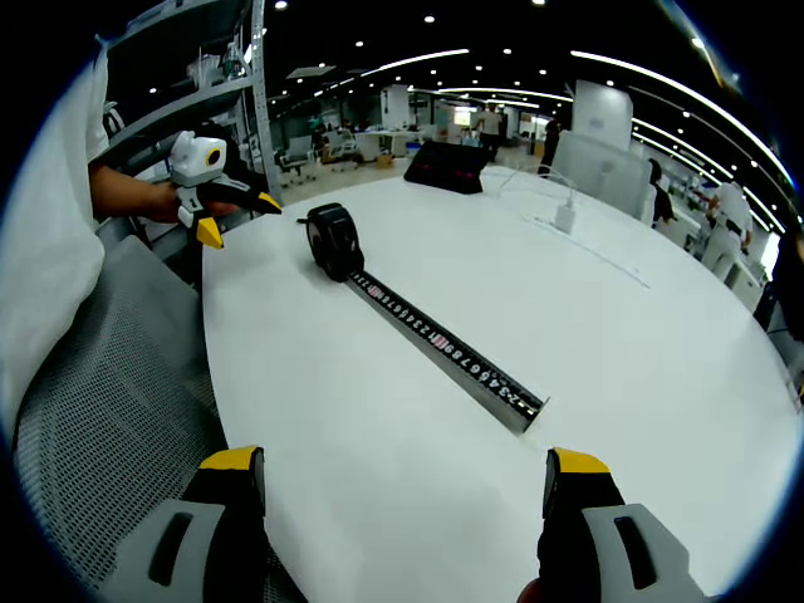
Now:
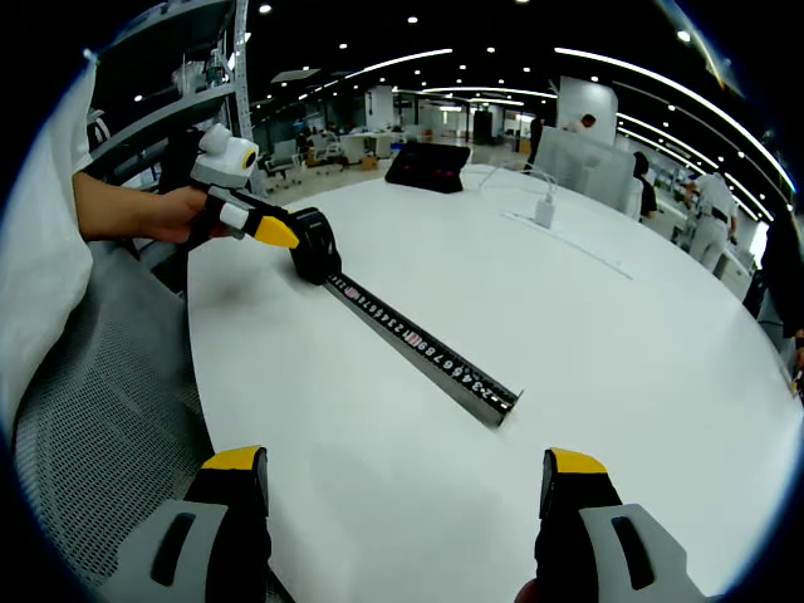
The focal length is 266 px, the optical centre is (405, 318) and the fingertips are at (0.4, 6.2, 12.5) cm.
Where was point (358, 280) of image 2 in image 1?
[382, 279]
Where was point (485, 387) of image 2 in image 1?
[512, 392]
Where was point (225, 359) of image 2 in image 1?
[241, 353]
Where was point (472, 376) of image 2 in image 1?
[500, 381]
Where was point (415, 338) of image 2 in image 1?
[441, 340]
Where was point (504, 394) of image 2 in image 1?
[530, 400]
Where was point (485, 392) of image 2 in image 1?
[512, 398]
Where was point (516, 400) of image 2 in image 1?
[542, 406]
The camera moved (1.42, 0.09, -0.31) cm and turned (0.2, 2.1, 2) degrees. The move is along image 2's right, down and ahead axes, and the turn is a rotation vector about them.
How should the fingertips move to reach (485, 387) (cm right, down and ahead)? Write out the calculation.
In image 1: (512, 392)
Lens distortion: too large to triangulate
Estimated depth ≈ 18.6 cm
Right of the camera ≈ 5.9 cm
Down from the camera ≈ 5.1 cm
From the fingertips = (right, down, depth) − fingertips = (5.9, 5.1, 18.6) − (0.4, 6.2, 12.5) = (5.5, -1.1, 6.1) cm
Between the fingers? no
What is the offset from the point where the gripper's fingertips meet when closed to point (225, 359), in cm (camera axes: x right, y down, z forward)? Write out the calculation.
In image 1: (241, 353)
Lens distortion: too large to triangulate
Estimated depth ≈ 22.7 cm
Right of the camera ≈ -18.5 cm
Down from the camera ≈ 4.2 cm
From the fingertips = (right, down, depth) − fingertips = (-18.5, 4.2, 22.7) − (0.4, 6.2, 12.5) = (-18.9, -2.0, 10.2) cm
Between the fingers? no
